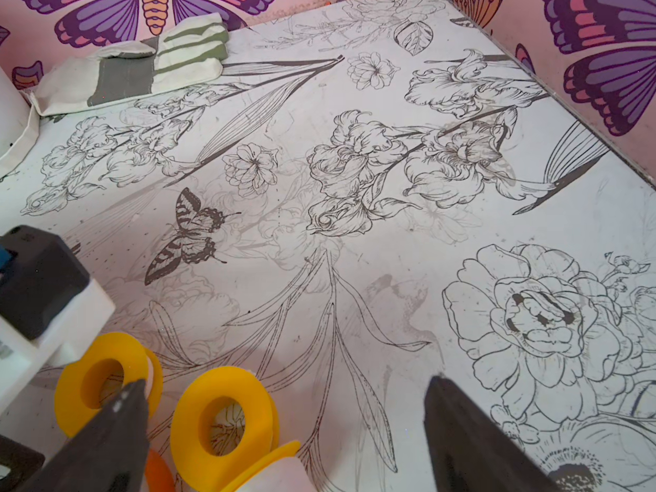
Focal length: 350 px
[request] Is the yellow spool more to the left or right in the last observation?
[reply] left
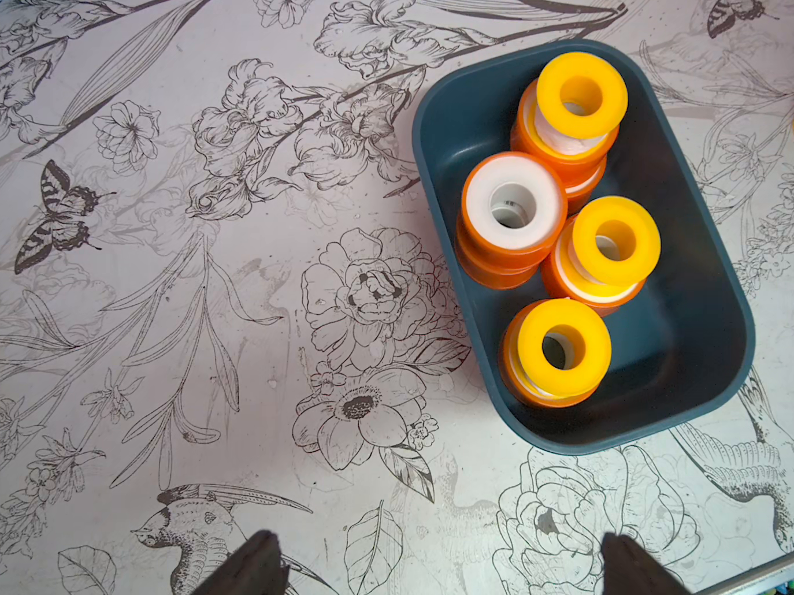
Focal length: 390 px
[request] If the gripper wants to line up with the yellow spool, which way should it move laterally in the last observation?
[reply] right
